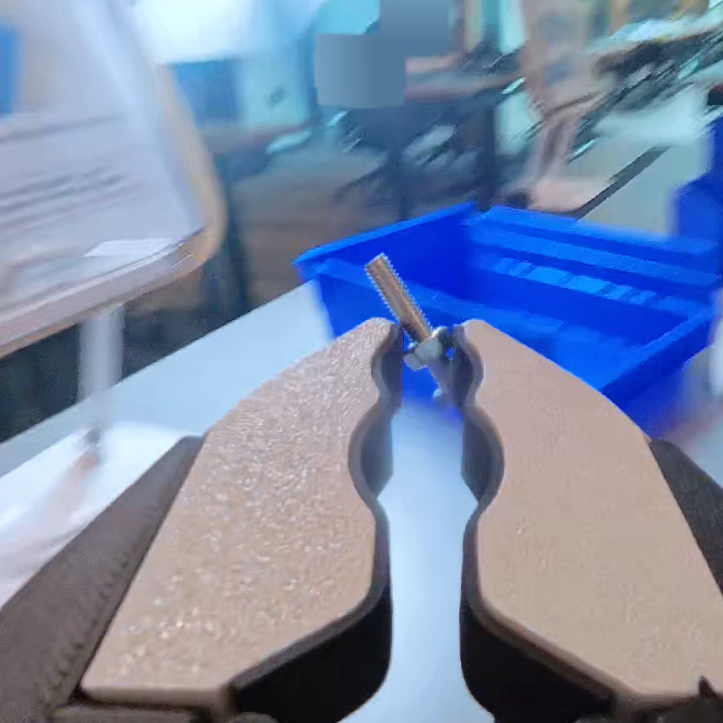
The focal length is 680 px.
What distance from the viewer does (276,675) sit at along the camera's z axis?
0.216 feet

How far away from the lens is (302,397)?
0.104 metres

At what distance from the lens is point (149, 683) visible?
0.216 ft

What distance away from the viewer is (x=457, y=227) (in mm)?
719

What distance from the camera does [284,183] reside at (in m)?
5.106

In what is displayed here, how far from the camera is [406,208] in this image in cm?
380.9
